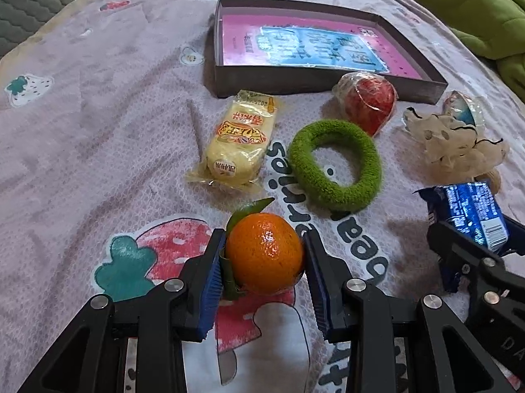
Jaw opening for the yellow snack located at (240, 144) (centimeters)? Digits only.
3.9
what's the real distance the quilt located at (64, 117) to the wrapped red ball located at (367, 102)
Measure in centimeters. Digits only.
29.0
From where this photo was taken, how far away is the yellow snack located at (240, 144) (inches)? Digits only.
6.9
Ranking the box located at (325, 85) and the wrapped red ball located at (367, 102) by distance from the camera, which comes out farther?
box
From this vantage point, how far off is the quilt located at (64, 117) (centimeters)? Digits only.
19.6
